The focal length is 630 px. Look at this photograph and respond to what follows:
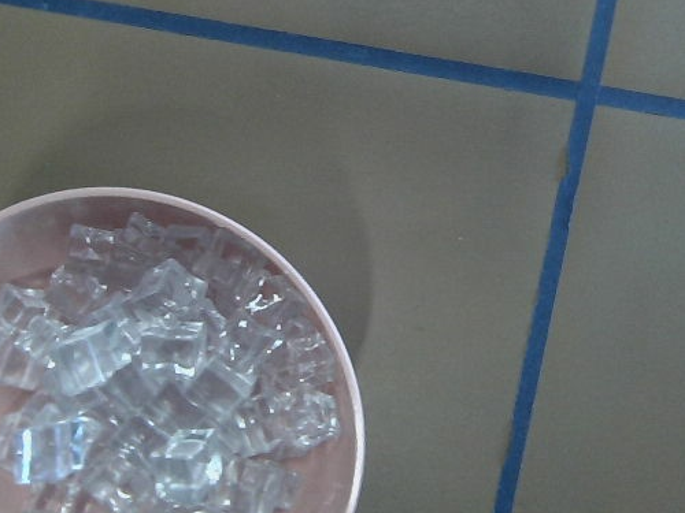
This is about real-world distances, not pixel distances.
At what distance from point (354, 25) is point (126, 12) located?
0.121 metres

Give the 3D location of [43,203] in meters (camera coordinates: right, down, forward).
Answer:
(-0.117, -0.021, 0.249)

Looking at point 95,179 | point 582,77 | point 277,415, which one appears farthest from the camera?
point 95,179

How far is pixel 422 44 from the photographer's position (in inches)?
12.79

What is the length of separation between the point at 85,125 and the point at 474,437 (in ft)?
0.889

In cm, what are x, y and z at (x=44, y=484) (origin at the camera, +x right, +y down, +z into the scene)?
(-14.6, 11.2, 31.8)

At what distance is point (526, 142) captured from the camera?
0.328 meters

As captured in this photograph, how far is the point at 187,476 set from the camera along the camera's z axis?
0.301 meters

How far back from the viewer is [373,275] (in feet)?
1.123

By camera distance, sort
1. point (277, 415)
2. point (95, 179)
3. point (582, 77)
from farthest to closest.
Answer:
point (95, 179) > point (582, 77) > point (277, 415)

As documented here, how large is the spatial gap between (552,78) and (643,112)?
5.0 centimetres

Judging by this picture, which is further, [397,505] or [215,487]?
[397,505]

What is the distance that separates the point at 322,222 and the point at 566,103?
0.466 feet

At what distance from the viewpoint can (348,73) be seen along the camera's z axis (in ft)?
1.079

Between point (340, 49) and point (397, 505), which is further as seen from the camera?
point (397, 505)

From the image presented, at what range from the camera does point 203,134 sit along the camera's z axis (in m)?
0.337

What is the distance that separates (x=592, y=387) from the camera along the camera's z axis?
34.4 cm

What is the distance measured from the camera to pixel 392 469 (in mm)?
355

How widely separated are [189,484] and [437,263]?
164 mm

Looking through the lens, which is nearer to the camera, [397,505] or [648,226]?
[648,226]

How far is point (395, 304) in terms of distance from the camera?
344mm

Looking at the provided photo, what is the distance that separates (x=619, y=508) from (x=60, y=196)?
32.5cm

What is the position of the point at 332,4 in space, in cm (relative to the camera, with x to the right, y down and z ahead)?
(-0.5, -13.2, 32.5)
